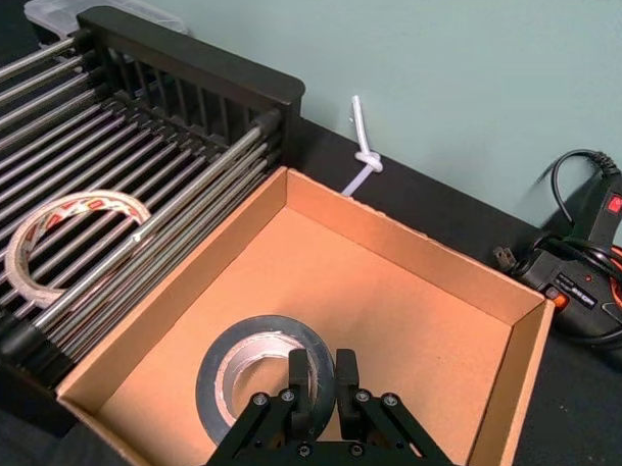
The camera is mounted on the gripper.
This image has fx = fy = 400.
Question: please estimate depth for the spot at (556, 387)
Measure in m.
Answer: 0.247 metres, roughly.

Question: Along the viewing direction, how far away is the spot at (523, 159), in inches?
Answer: Somewhere near 12.2 inches.

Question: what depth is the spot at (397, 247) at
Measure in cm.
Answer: Roughly 28.4 centimetres.

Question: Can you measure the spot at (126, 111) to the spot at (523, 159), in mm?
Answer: Straight line: 348 millimetres.

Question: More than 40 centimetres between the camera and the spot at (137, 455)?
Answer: No

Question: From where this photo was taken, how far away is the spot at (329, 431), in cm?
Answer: That's 22.0 centimetres.

